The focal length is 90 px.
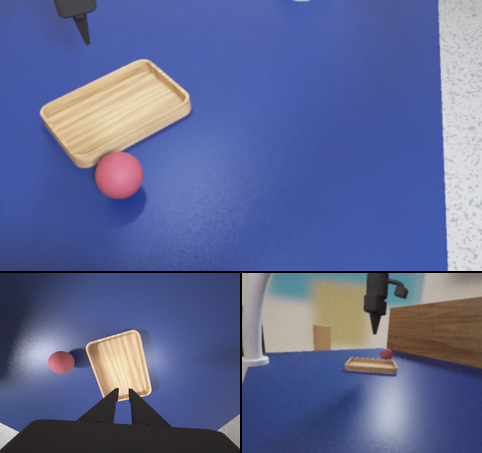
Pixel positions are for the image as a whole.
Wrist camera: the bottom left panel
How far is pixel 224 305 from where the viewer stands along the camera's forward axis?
0.202 m

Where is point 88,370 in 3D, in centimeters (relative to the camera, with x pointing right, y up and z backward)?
(-9.4, -2.4, -26.3)

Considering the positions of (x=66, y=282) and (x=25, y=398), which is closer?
(x=66, y=282)

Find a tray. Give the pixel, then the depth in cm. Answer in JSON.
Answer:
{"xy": [120, 364], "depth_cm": 24.9}

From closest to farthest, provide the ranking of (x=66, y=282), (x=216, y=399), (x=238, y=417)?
(x=66, y=282) < (x=216, y=399) < (x=238, y=417)

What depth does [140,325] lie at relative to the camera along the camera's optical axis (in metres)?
0.222

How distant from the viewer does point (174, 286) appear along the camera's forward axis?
0.198 metres

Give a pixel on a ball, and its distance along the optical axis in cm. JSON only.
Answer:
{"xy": [61, 361], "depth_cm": 20.5}

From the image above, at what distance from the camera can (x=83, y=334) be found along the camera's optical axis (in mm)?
236

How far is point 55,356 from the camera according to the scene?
20.4cm

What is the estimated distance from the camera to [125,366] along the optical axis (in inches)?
9.83

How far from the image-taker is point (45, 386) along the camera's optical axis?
0.935 feet

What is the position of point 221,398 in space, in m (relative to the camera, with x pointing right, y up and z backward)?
(0.297, -0.103, -0.262)

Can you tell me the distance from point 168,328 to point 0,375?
518mm

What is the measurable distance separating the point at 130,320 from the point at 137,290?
0.065 meters

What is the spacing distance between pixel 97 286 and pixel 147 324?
145 millimetres

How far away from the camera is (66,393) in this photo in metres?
0.287

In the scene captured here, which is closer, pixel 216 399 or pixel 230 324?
pixel 230 324

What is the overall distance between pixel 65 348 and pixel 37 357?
0.095 meters
